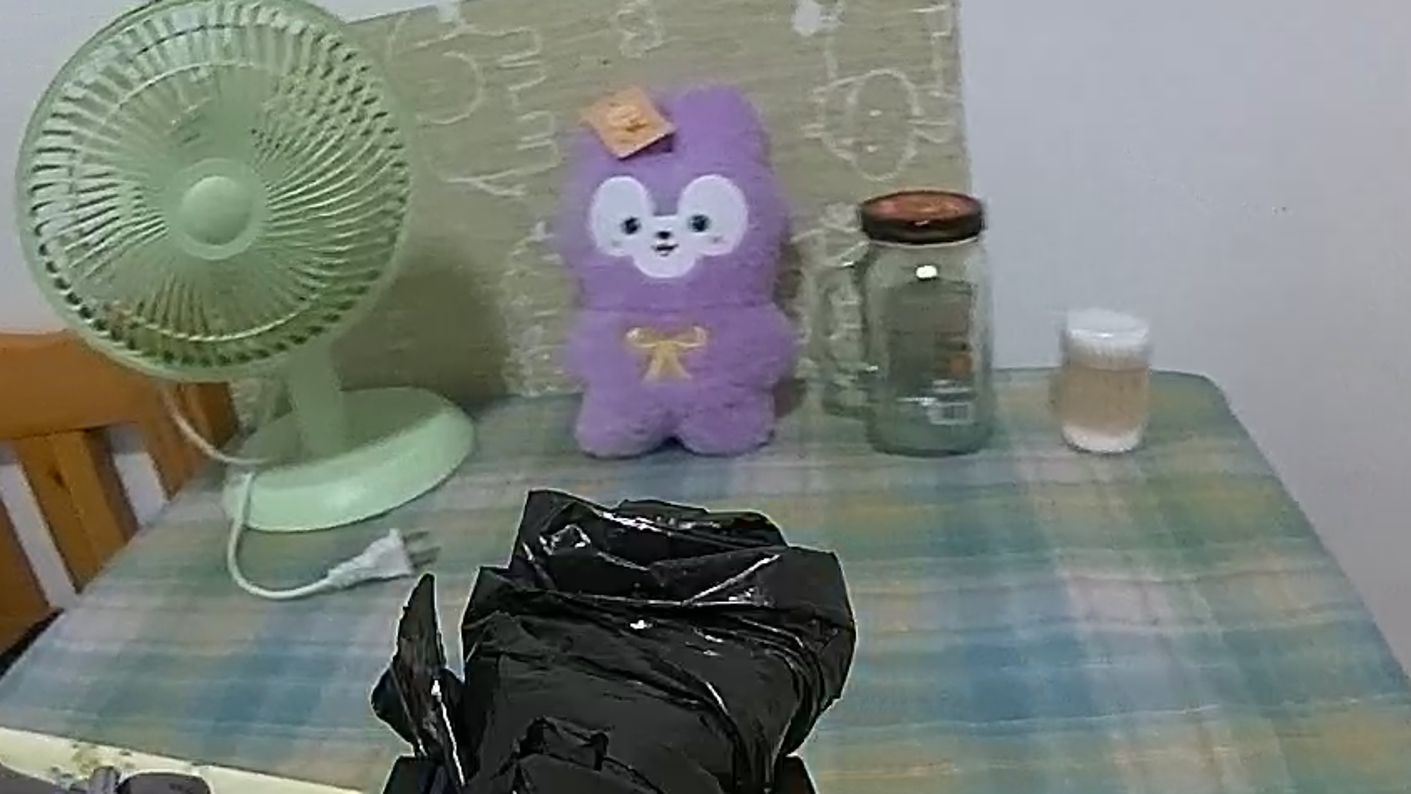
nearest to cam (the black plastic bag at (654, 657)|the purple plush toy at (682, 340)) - The black plastic bag.
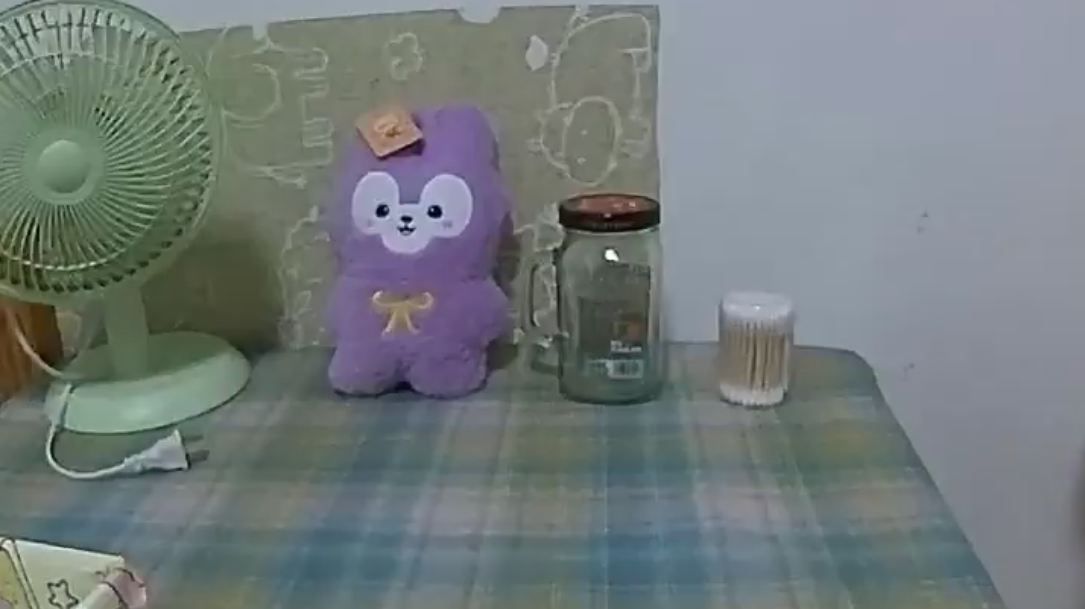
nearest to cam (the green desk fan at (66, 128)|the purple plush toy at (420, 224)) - The green desk fan.
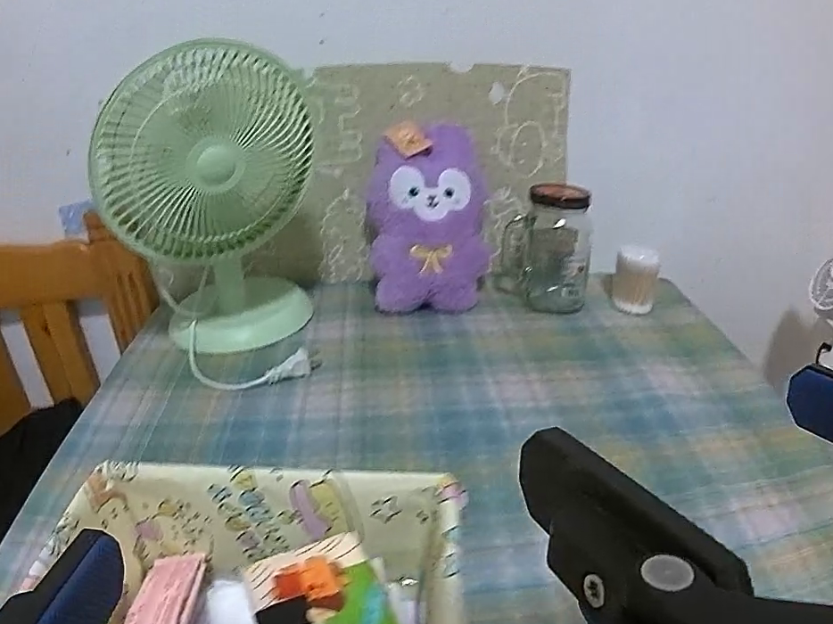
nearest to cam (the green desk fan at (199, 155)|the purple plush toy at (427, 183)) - The green desk fan.
